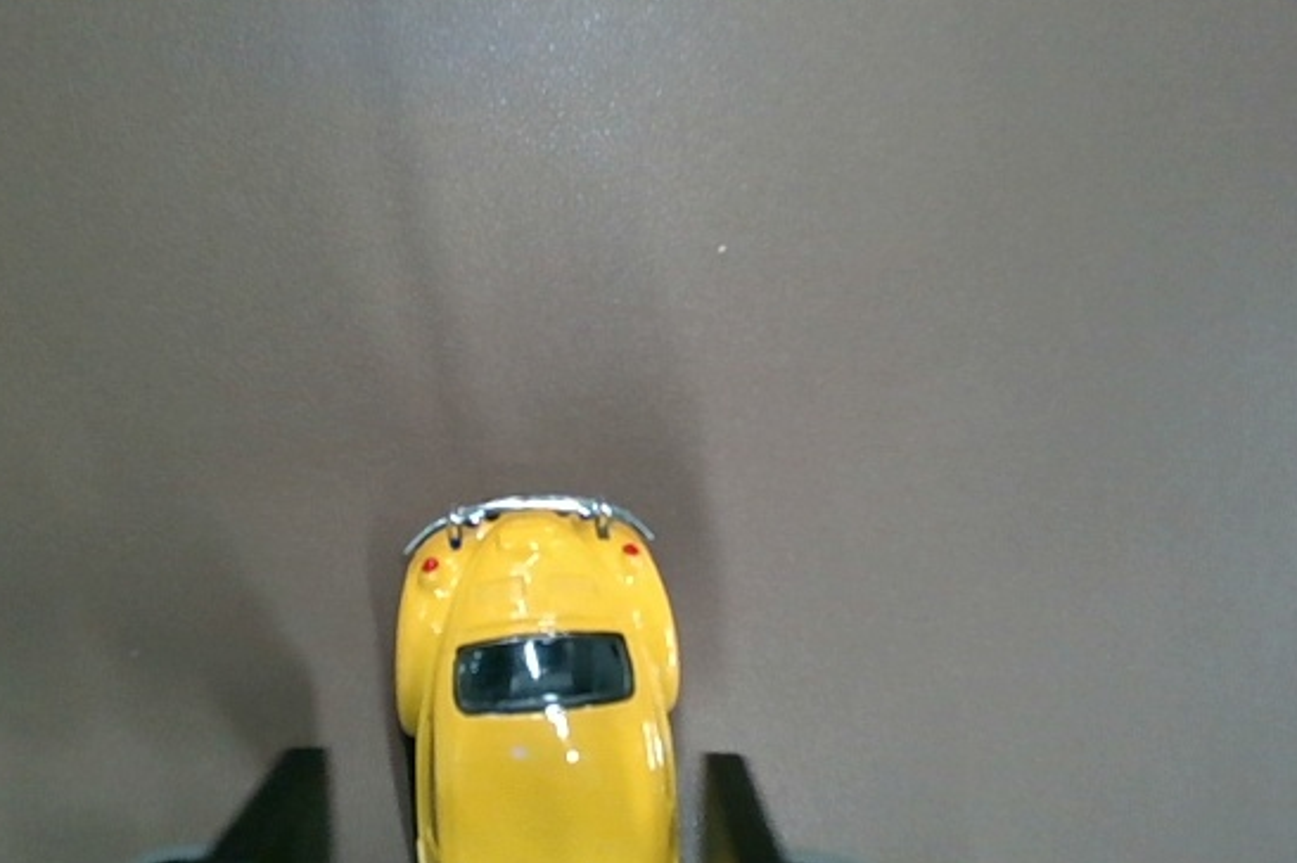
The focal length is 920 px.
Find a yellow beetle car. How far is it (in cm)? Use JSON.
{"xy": [537, 629], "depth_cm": 13.9}
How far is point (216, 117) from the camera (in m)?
0.149
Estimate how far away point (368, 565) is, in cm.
15.8
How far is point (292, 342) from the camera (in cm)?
15.4
